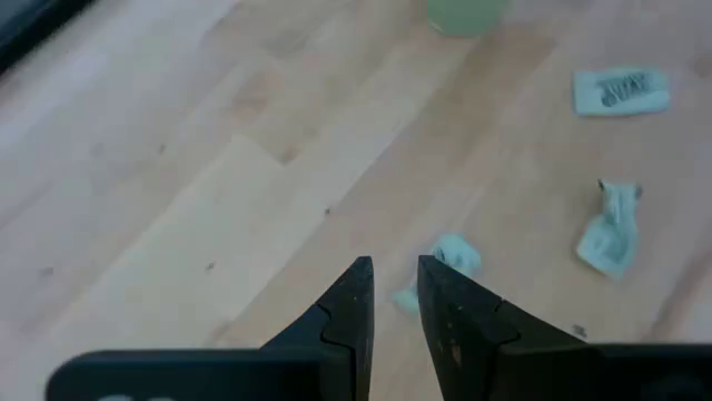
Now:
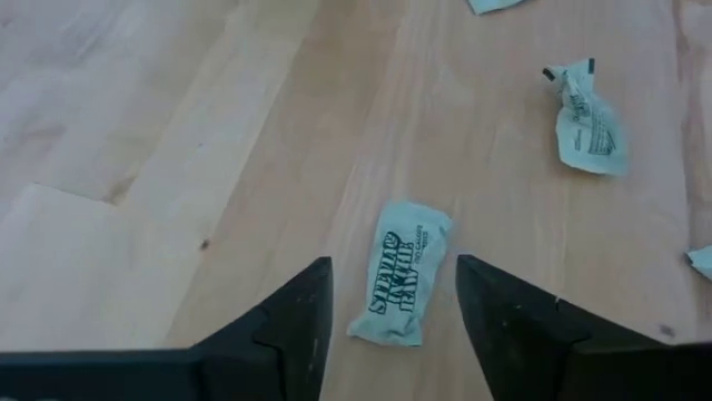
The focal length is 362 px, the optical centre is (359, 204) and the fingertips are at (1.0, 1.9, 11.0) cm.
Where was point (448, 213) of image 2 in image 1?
[481, 254]
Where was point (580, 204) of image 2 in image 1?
[575, 285]
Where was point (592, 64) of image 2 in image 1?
[640, 191]
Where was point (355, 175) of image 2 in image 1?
[434, 205]
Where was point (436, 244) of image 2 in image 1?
[464, 270]
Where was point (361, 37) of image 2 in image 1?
[481, 100]
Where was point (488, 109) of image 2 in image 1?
[546, 193]
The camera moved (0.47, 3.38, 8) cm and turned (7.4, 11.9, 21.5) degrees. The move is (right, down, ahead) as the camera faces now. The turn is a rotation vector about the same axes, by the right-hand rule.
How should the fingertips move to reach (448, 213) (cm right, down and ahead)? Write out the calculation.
Same point in image 1: (481, 254)
Lens distortion: small
Without the rotation = (481, 254) rotated by (-7.4, -11.9, -21.5) degrees = (423, 264)
Disparity in y = 264 - 213 = 51 px
Pixels from centre = 264 - 204 = 60 px
Depth = (focal length · move down - pixels from centre · move ahead) / disparity = (362 · 3.38 - 60 · 8) / 51 = (1223.56 - 480) / 51 = 743.56 / 51 = 14.6 cm
Right of the camera = (x - centre x) · depth / focal length = (448 - 359) · 14.6 / 362 = 3.6 cm
Down from the camera = (y - centre y) · depth / focal length = (213 - 204) · 14.6 / 362 = 0.4 cm
Offset = (right, down, depth) - fingertips = (3.6, 0.4, 14.6) - (1.0, 1.9, 11.0) = (2.6, -1.5, 3.6) cm
Is that point where the fingertips would close? no
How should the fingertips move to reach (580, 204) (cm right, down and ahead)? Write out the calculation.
Same point in image 1: (575, 285)
Lens distortion: small
Without the rotation = (575, 285) rotated by (-7.4, -11.9, -21.5) degrees = (509, 258)
Disparity in x = 509 - 580 = -71 px
Pixels from centre = 509 - 359 = 150 px
Depth = (focal length · move right - pixels from centre · move ahead) / disparity = (362 · 0.47 - 150 · 8) / (-71) = (170.14 - 1200) / (-71) = -1029.86 / (-71) = 14.5 cm
Right of the camera = (x - centre x) · depth / focal length = (580 - 359) · 14.5 / 362 = 8.9 cm
Down from the camera = (y - centre y) · depth / focal length = (204 - 204) · 14.5 / 362 = 0.0 cm
Offset = (right, down, depth) - fingertips = (8.9, 0.0, 14.5) - (1.0, 1.9, 11.0) = (7.9, -1.9, 3.5) cm
Is that point where the fingertips would close? no
